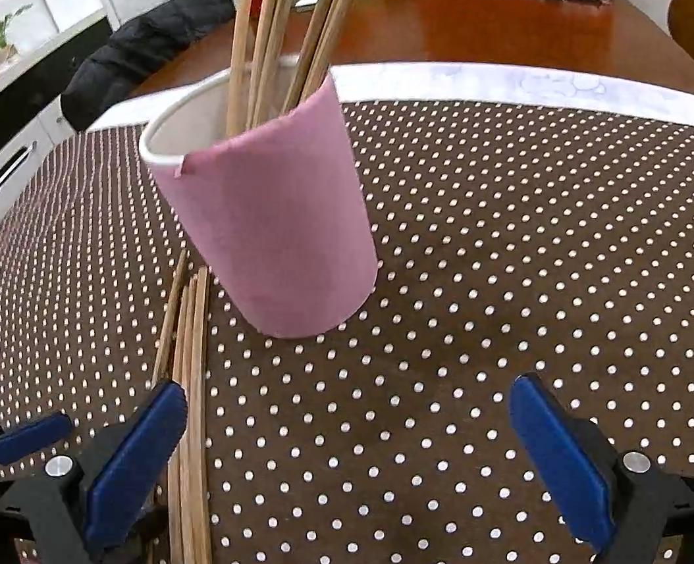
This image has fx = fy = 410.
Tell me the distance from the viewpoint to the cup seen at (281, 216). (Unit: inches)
Looks like 5.5in.
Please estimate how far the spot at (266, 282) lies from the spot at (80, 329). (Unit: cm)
roughly 16.8cm
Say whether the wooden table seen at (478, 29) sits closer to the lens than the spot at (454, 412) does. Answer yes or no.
no
